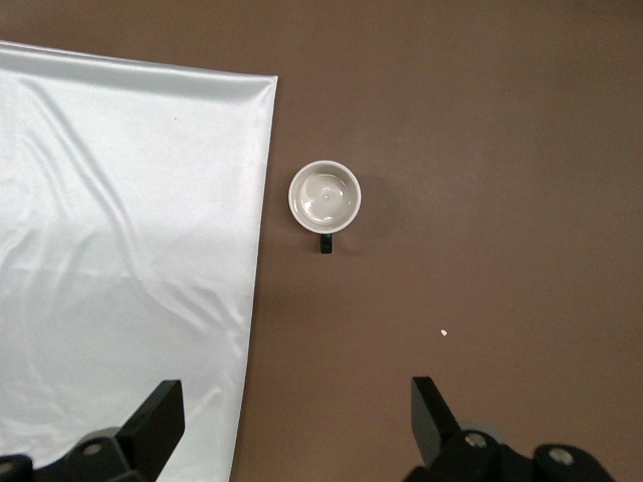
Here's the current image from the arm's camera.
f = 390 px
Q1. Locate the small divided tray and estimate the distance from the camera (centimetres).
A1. This image doesn't seem to have a small divided tray in it.

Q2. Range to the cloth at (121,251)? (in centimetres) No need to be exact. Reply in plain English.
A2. The photo places the cloth at (121,251) at a depth of 61 cm.

